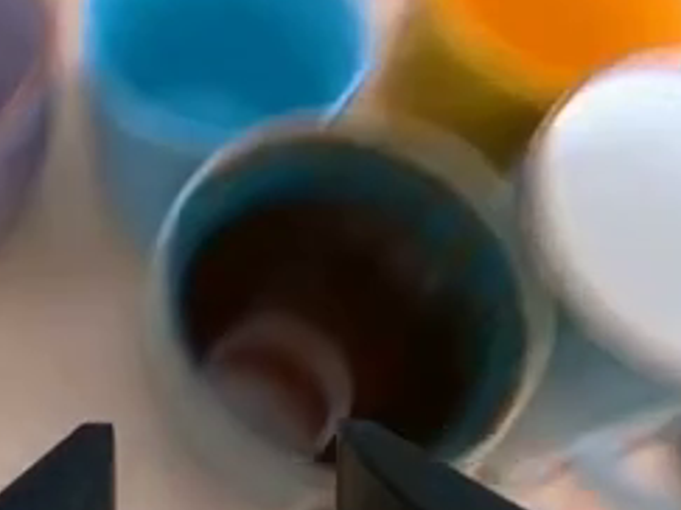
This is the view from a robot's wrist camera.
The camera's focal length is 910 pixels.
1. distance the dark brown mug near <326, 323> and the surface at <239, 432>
About 3.7 inches
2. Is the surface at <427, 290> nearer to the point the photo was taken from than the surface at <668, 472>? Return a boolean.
True
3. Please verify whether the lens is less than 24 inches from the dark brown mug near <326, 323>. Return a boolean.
True
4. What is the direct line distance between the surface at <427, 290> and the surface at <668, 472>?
About 12.2 inches
